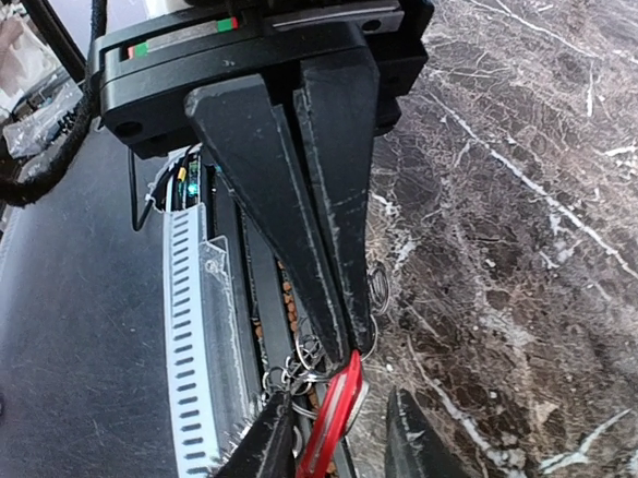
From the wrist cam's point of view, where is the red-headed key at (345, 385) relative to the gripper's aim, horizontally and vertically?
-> 0.0 inches right, 0.6 inches up.
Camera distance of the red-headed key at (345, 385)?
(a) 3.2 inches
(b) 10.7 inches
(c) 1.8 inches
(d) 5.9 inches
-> (a) 3.2 inches
